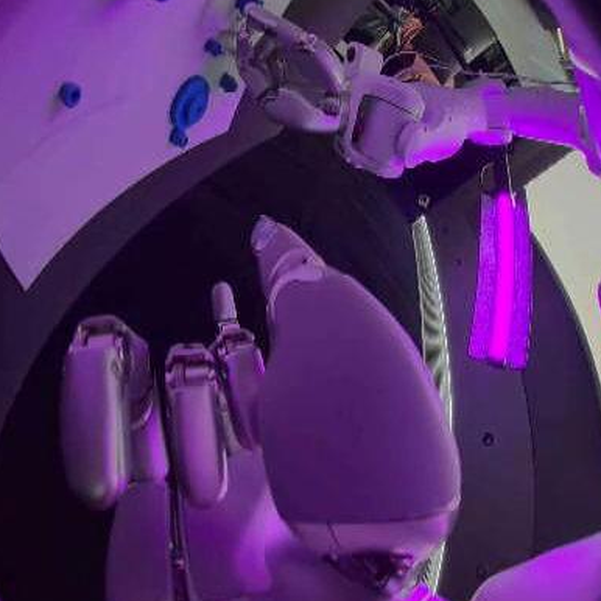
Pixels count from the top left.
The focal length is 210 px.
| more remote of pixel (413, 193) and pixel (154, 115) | pixel (413, 193) |
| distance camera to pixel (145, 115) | 15.6 centimetres |
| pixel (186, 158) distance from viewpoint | 30.6 centimetres |
